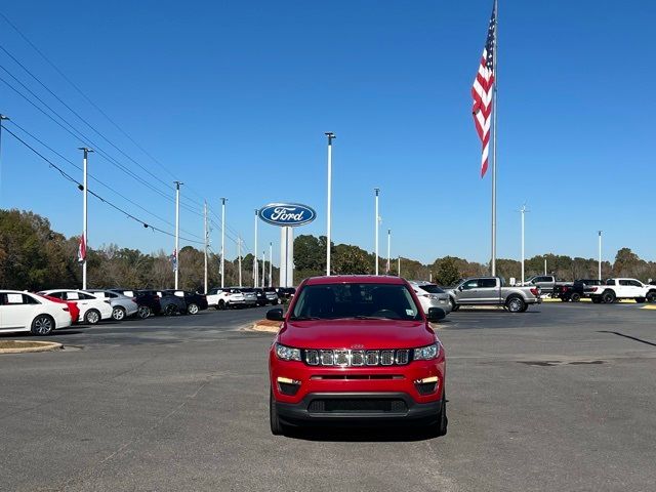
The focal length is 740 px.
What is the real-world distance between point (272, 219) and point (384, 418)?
54.0 metres

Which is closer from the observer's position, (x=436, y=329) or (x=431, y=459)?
(x=431, y=459)

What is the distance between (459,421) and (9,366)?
10.4m

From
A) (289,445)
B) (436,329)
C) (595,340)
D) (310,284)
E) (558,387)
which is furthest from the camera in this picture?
(436,329)

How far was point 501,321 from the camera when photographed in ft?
99.9

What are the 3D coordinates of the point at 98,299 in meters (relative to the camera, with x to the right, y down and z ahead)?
(-10.31, 2.42, 33.34)

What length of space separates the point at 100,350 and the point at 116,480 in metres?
13.5

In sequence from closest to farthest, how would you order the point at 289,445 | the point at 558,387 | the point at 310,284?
the point at 289,445, the point at 310,284, the point at 558,387

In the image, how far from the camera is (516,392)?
37.0 feet

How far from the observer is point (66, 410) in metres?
9.81

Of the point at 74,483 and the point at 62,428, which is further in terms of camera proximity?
the point at 62,428

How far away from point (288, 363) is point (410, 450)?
4.92 feet

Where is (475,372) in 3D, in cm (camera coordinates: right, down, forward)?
(271, 233, 1366)

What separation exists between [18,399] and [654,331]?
20075 millimetres

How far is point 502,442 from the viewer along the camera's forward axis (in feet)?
25.6

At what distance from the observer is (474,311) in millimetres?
40062

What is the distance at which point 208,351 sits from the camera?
1833 cm

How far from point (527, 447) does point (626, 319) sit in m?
25.6

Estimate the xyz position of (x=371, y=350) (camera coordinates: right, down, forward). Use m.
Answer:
(0.43, 1.02, 7.30)

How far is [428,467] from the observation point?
6719mm

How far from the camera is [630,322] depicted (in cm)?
2888

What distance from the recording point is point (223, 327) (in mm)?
28578

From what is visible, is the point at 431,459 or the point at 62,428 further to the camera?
the point at 62,428
